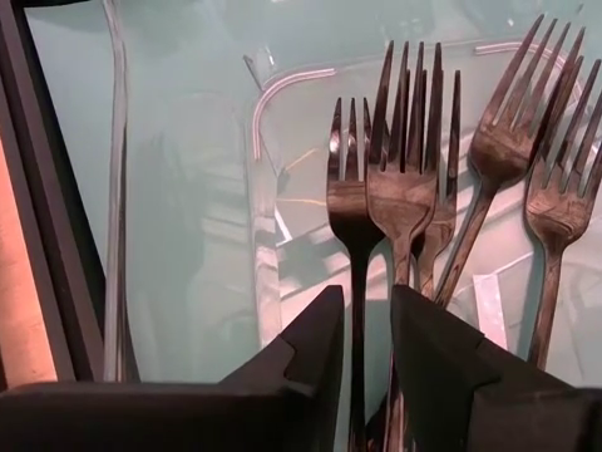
> Question for the scene: gripper goes 2 centimetres ahead in its facing direction — is the dark fork seen at (358, 234) still beyond it? Answer yes or no.
yes
> In the picture from the camera on the wrist, what's the up/down difference between the dark fork seen at (358, 234) and the gripper's direction line in centimetres? Leave out the unit. Count down as positive.
-0.3
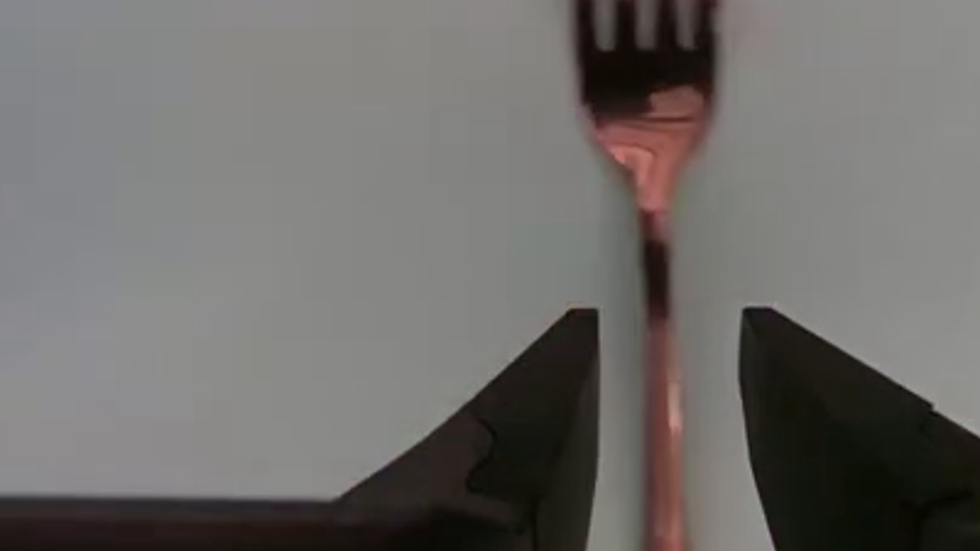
> Question for the scene: gripper goes 2 centimetres ahead in its facing direction — is the dark fork still beyond it? Answer yes or no.
yes
> In the picture from the camera on the wrist, what's the up/down difference between the dark fork and the gripper's direction line in centimetres? Leave out the unit. Count down as positive.
-2.9
